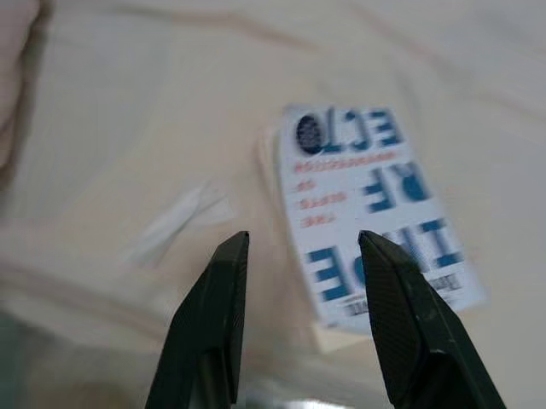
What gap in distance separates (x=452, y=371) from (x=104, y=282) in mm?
308

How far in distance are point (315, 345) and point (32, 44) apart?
46.4 cm

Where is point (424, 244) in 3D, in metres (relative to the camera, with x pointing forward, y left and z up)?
(0.295, -0.128, -0.036)

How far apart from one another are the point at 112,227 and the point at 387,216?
25.2 cm

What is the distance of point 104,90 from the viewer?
386 mm

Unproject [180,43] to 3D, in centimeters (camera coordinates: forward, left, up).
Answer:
(41.2, 11.3, 19.0)

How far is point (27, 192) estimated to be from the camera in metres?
0.339

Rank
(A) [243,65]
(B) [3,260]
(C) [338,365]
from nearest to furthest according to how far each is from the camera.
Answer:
(C) [338,365] → (B) [3,260] → (A) [243,65]

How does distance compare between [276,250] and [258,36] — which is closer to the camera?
[276,250]

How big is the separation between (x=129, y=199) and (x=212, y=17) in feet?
0.835

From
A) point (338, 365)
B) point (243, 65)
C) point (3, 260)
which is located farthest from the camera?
point (243, 65)

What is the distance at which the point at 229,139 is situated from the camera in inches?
14.00

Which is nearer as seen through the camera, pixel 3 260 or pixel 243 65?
pixel 3 260

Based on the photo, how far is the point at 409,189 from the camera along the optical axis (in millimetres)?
317

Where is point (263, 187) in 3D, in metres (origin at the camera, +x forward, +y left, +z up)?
(0.331, 0.011, 0.014)

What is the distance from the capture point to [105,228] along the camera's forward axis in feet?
1.054

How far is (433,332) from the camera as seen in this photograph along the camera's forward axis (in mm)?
69

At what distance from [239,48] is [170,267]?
0.872 ft

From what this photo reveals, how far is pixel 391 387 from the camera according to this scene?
8.3 centimetres

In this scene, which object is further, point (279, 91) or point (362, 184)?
point (279, 91)

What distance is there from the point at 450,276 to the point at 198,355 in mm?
274

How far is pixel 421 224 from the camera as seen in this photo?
0.302 metres

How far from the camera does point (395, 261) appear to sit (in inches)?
3.42
